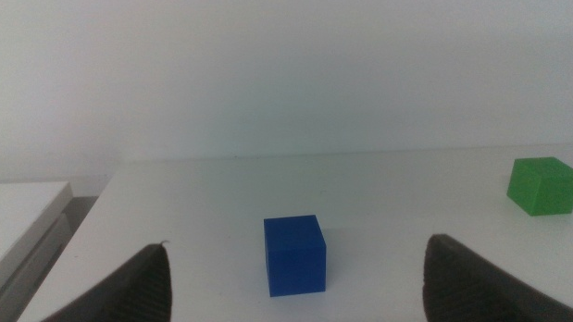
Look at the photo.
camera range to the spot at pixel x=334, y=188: 21.6 inches
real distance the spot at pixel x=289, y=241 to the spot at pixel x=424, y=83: 14.3 inches
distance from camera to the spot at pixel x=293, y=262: 14.1 inches
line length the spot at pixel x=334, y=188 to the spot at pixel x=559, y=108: 14.7 inches
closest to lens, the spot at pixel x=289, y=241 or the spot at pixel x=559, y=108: the spot at pixel x=289, y=241
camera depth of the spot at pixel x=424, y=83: 23.9 inches
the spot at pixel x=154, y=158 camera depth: 25.2 inches
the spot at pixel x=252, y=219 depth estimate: 19.2 inches
